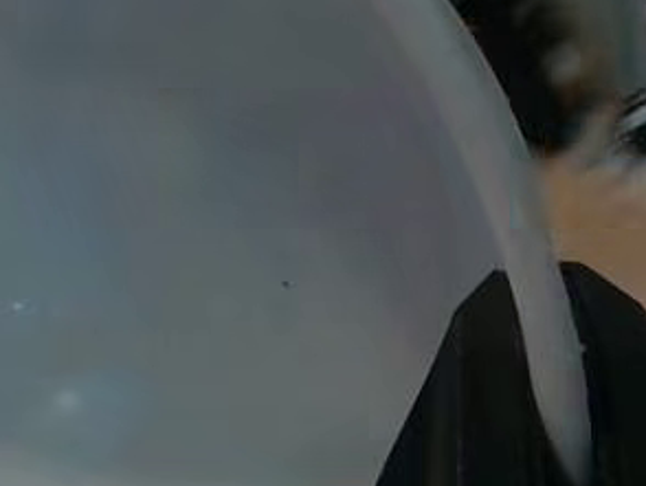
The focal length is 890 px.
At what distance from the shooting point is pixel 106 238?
0.525ft

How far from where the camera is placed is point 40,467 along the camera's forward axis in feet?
0.595

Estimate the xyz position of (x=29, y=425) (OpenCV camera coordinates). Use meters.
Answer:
(-0.055, 0.034, 0.180)

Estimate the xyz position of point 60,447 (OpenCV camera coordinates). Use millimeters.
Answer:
(-49, 38, 180)

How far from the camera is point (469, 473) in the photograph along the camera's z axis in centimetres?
6.9

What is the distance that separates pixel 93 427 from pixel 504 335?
0.392 ft

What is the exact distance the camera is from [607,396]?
0.234 feet

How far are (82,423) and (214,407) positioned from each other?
3.0 centimetres

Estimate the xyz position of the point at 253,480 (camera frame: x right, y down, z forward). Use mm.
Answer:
(-12, 41, 163)

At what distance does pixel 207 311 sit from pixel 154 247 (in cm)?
1.4

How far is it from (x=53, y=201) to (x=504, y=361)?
4.17 inches

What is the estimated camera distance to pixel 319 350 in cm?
14.2

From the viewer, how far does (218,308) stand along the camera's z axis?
15.3cm

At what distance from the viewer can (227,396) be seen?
16.1 cm

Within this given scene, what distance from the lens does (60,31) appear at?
0.138 metres

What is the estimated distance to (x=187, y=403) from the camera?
0.547ft

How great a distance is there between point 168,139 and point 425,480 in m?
0.084

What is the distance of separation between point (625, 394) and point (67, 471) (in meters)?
0.135
